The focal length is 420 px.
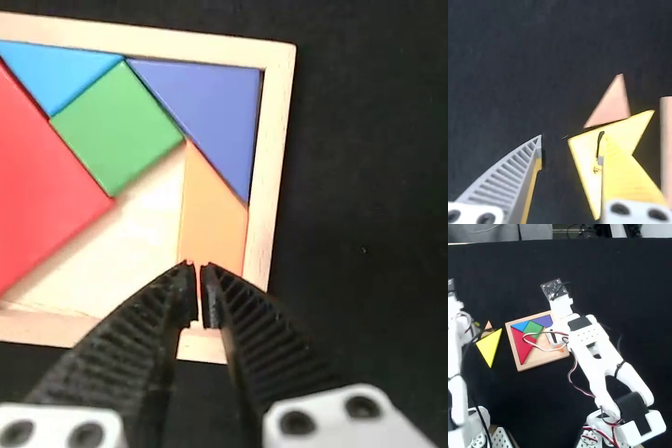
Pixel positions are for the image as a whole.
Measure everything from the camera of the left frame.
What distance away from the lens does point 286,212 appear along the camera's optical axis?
165 millimetres

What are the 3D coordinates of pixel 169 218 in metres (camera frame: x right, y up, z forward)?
(-0.022, 0.002, 0.167)

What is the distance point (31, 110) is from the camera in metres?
0.16

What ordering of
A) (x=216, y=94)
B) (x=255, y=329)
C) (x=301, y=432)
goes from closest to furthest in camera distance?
1. (x=301, y=432)
2. (x=255, y=329)
3. (x=216, y=94)

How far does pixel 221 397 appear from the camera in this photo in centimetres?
17.5

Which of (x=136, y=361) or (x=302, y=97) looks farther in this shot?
(x=302, y=97)

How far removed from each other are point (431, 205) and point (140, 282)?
0.12 m

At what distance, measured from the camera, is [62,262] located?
6.78 inches

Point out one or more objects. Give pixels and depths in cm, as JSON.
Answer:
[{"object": "violet-blue triangle", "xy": [211, 104], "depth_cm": 15.6}, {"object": "light blue triangle", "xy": [56, 70], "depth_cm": 15.8}, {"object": "green square", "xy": [118, 126], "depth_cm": 15.8}, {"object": "large red triangle", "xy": [28, 186], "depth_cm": 16.4}, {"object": "square wooden tray", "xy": [277, 159], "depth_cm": 15.8}]

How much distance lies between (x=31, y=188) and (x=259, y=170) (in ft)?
0.28

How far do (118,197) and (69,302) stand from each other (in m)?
0.05

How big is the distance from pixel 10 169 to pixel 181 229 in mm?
69

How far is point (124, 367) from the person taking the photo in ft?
0.29

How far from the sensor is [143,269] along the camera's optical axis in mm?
170

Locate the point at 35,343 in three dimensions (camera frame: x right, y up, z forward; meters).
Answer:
(-0.077, -0.049, 0.176)

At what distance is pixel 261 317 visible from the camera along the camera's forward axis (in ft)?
0.34

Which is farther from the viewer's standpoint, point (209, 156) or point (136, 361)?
point (209, 156)

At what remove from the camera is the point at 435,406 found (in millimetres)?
171
